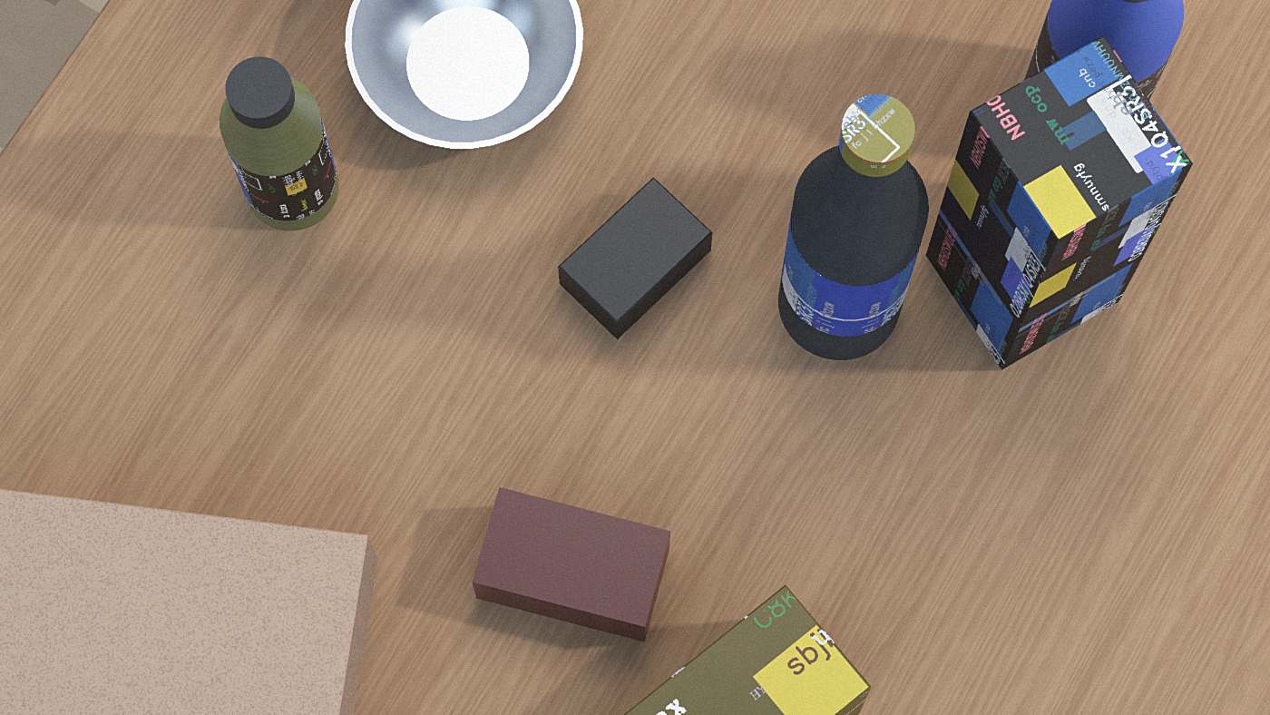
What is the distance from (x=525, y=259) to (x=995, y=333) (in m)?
0.232

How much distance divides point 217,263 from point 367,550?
0.591 ft

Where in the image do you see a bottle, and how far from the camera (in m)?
[854, 234], 1.211 m

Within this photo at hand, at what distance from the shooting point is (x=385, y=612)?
132.6 centimetres

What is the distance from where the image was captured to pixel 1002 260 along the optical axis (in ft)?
4.148

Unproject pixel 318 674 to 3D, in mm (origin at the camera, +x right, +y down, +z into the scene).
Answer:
(-143, 143, 1265)

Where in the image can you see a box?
[635,258]

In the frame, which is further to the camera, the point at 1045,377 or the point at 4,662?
the point at 1045,377

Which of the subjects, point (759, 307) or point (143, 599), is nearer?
point (143, 599)

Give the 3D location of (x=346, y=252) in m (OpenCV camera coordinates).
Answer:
(-0.142, -0.052, 1.378)

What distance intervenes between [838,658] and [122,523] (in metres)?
0.333

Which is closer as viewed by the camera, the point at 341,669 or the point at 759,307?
the point at 341,669

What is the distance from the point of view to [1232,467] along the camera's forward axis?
4.418 ft

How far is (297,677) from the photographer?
1.264 metres

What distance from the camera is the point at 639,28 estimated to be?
1.413 meters

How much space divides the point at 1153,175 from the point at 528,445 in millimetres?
338

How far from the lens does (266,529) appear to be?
1.284m

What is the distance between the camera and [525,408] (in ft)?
4.447

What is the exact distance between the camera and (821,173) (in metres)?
1.213
